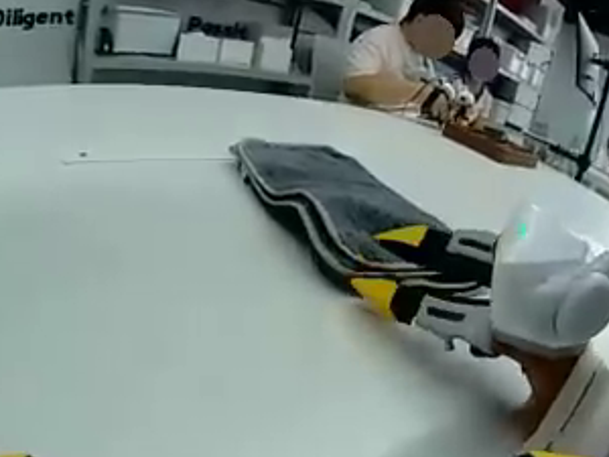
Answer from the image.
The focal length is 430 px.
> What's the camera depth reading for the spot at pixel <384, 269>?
About 33.9cm.
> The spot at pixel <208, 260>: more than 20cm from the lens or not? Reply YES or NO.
YES.
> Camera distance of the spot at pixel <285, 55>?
It's roughly 273.2cm from the lens.
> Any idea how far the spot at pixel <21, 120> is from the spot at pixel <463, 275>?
Straight line: 70.3cm.
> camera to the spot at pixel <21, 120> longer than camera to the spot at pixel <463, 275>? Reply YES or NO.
YES.
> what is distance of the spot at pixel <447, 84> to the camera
About 155.4cm.
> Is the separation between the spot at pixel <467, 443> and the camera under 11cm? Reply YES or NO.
NO.
